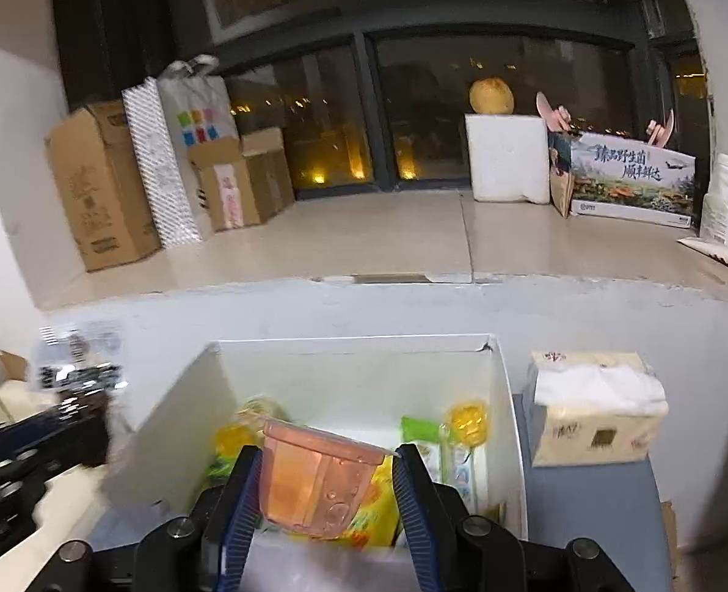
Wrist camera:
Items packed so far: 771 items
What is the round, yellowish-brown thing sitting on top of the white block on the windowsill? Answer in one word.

Fruit

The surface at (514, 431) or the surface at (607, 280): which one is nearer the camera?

The surface at (514, 431)

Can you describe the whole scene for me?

A gripper is holding a translucent pinkish-orange cup above an open white box with colorful packaged items inside. A pack of tissues sits to the right of the box. Behind it, a wide windowsill holds cardboard boxes, a bag and a white block, with lights visible through the dark window.

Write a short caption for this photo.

A black gripper holds a small item over an open box near a window at night.

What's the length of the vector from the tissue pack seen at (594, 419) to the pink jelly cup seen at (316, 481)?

Roughly 0.285m

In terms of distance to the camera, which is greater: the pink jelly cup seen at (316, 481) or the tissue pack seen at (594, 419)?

The tissue pack

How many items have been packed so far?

So far, 771 items have been packed.

